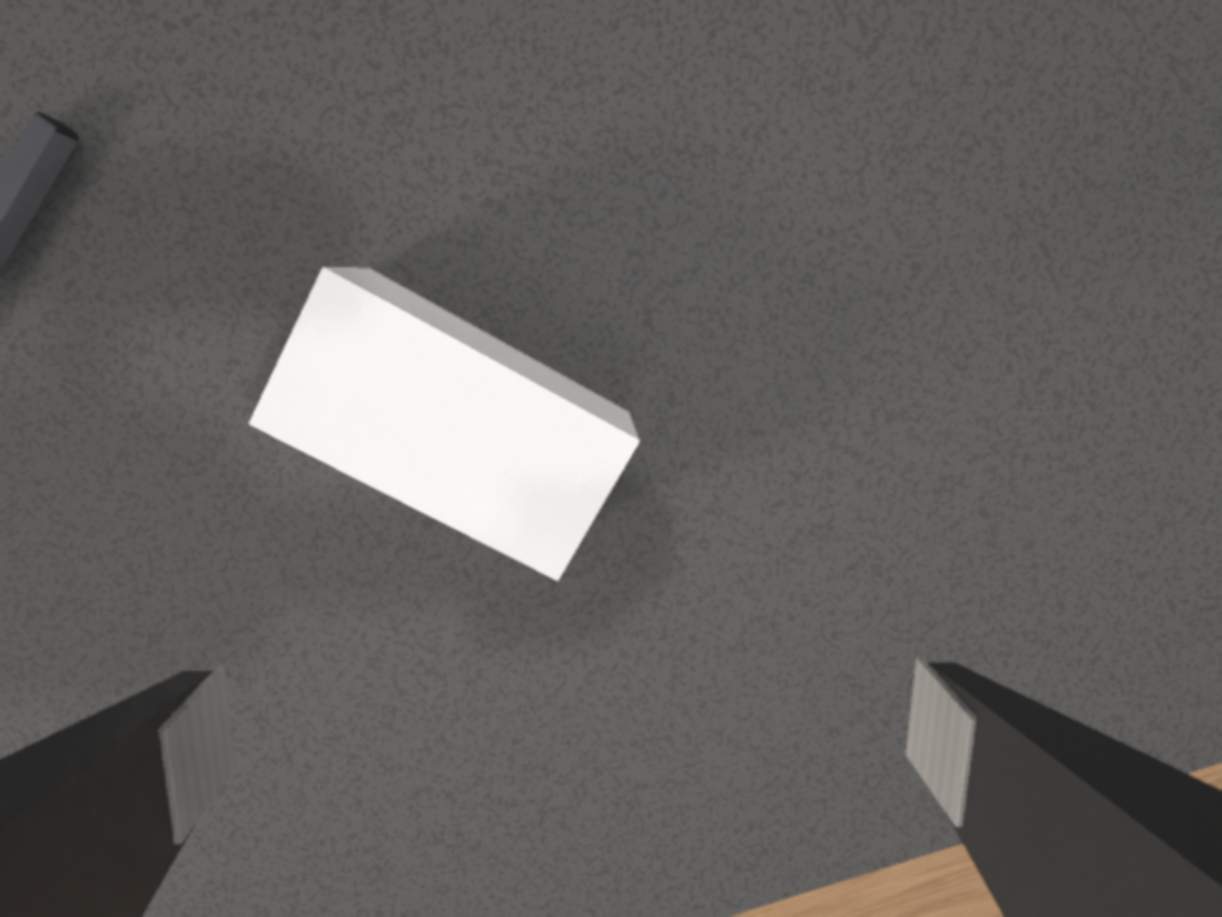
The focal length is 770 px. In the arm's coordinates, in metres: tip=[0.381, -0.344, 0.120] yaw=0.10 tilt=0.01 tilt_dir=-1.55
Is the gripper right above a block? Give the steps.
Block: at (445, 417)
Spot straight below the gripper: (577, 535)
Gap right in the image: about -0.025 m
Gap up in the image: about 0.035 m
Image right, in the arm's axes = (cos(yaw), sin(yaw)) = (cos(0.10), sin(0.10)) = (0.995, 0.100)
Image up, in the arm's axes = (-sin(yaw), cos(yaw)) = (-0.100, 0.995)
Move = gap right * image right + gap up * image up = -0.025 * (0.995, 0.100) + 0.035 * (-0.100, 0.995) = (-0.028, 0.032) m
Goal = tip + move = (0.381, -0.344) + (-0.028, 0.032) = (0.353, -0.312) m
Length of the move = sqrt((-0.028)^2 + 0.032^2) = 0.043 m
Lined up (within 0.02 m)? 0.043 >= 0.02, so no
